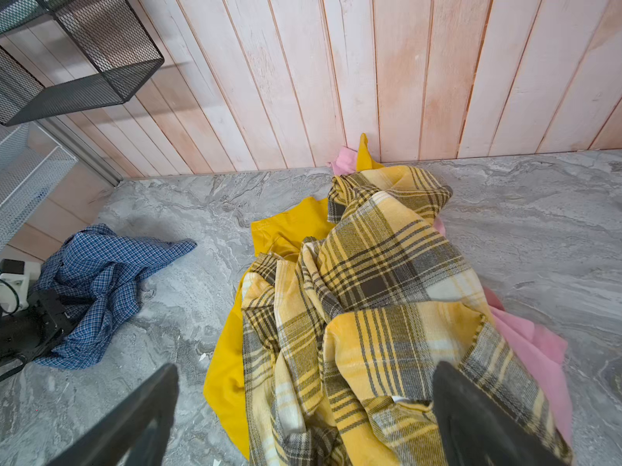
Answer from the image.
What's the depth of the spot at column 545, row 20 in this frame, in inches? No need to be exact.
13 inches
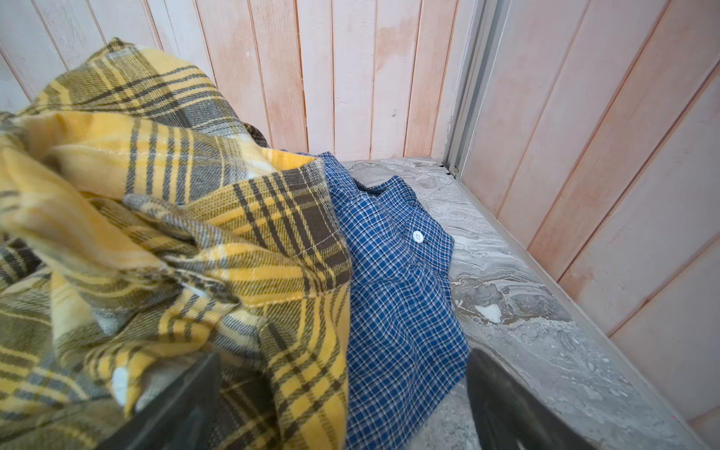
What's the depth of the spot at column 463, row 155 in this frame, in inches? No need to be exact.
19 inches
